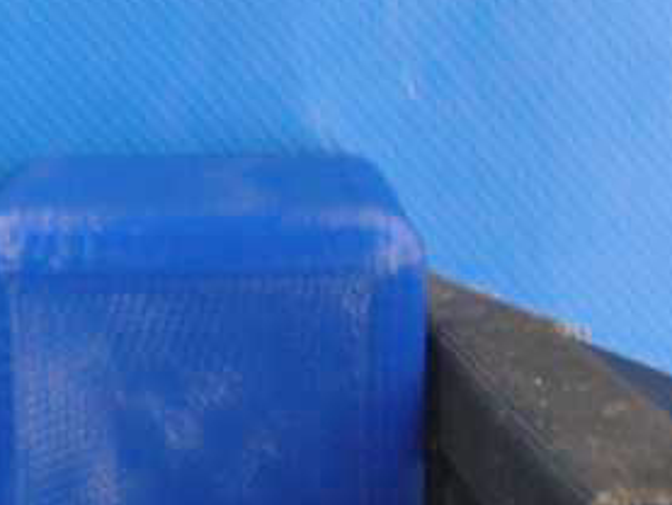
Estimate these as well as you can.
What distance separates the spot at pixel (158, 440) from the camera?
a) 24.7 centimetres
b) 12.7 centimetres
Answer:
b)
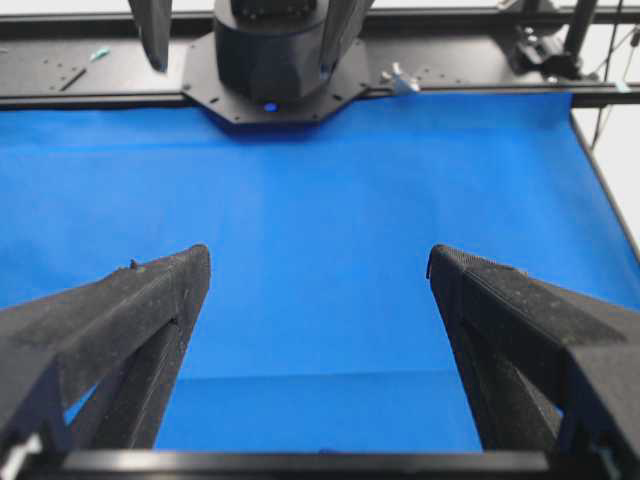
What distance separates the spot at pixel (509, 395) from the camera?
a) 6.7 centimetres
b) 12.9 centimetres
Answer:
b)
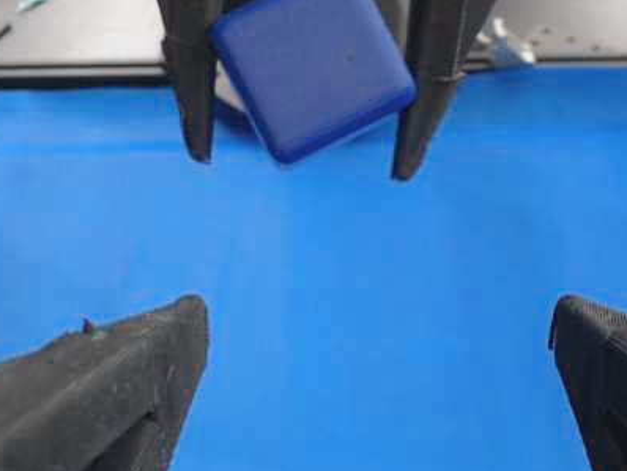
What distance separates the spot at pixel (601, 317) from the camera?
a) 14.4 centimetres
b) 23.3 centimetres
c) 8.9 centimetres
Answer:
a)
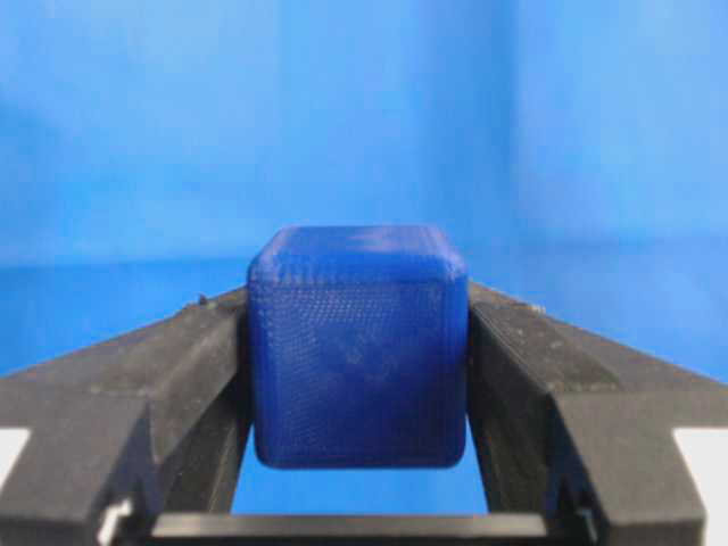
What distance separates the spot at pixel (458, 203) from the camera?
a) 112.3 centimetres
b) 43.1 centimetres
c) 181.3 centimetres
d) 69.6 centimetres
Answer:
b)
